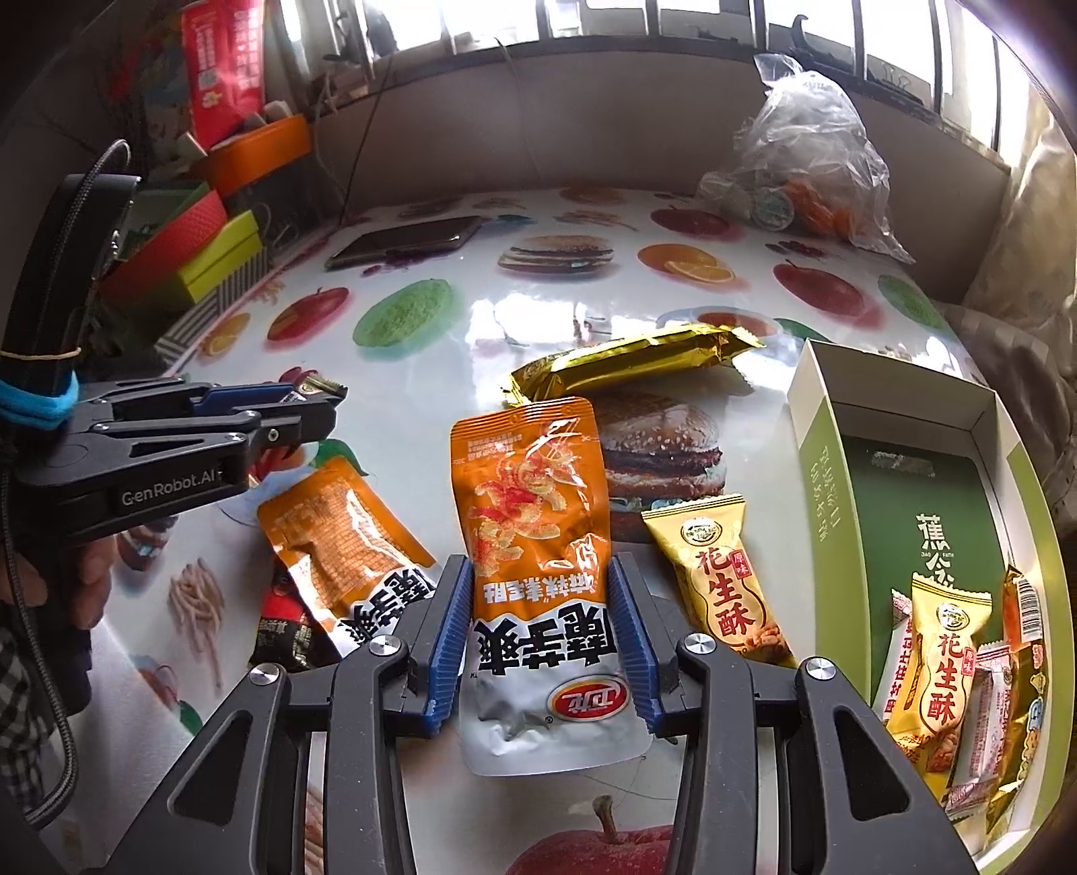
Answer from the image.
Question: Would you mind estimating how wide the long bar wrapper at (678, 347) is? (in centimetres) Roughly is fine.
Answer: around 2 cm

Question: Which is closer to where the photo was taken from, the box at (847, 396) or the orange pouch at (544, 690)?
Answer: the orange pouch

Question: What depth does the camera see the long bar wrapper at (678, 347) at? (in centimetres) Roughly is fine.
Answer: around 19 cm

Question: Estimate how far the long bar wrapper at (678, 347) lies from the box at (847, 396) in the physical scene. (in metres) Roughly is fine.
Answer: around 0.10 m

